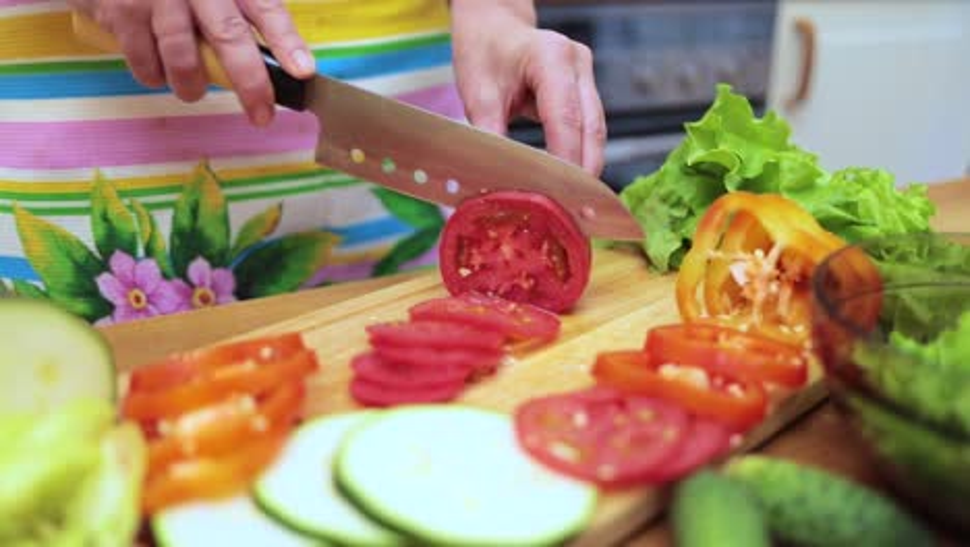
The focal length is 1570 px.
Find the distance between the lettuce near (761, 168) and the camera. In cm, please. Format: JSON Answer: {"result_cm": 81.7}
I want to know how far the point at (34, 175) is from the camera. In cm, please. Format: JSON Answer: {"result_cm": 83.5}
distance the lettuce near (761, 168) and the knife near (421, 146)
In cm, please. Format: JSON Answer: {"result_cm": 18.1}
